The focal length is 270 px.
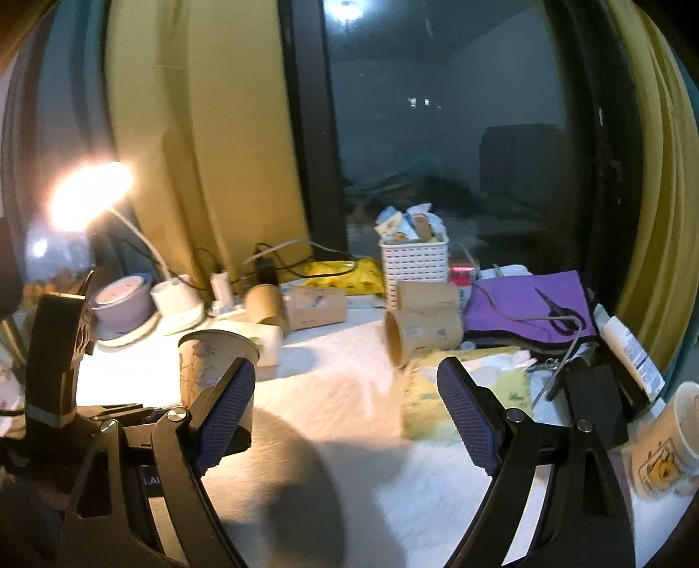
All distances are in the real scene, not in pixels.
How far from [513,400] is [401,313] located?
15.8cm

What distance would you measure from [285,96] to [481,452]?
496mm

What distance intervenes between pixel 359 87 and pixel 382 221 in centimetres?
33.1

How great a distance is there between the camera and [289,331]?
40.1 cm

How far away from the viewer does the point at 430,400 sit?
8.18 inches

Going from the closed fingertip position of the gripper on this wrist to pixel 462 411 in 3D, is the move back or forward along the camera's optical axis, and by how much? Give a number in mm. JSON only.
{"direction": "back", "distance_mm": 46}

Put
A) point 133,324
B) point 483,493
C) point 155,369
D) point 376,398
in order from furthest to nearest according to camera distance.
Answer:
point 133,324, point 155,369, point 376,398, point 483,493

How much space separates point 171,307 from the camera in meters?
0.444

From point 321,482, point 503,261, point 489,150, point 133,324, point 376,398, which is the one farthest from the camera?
point 503,261

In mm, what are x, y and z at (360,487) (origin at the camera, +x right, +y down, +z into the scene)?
(12, 174, 185)

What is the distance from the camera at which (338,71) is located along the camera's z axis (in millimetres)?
439

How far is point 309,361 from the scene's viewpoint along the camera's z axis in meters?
0.349

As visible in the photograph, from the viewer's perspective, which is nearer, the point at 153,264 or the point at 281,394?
the point at 281,394

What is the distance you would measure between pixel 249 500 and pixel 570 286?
50.3cm

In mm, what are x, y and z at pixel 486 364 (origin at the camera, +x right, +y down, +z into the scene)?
(124, 69, 208)

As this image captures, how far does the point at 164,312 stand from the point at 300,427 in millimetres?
378

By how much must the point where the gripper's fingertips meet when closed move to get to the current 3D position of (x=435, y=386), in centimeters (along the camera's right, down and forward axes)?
(7.6, 5.1, 8.6)

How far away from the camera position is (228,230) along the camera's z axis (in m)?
0.452

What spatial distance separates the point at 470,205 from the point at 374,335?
442 millimetres

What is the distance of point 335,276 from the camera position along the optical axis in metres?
0.438

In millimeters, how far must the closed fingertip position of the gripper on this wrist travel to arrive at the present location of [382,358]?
222

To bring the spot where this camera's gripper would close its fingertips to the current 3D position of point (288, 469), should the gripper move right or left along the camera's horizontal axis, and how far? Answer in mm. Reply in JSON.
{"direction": "left", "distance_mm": 56}

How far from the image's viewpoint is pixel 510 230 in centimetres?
63.5

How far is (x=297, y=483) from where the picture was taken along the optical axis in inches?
7.56

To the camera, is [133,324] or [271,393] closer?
[271,393]

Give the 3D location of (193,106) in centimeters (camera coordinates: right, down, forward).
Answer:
(-26.8, -31.3, 33.4)
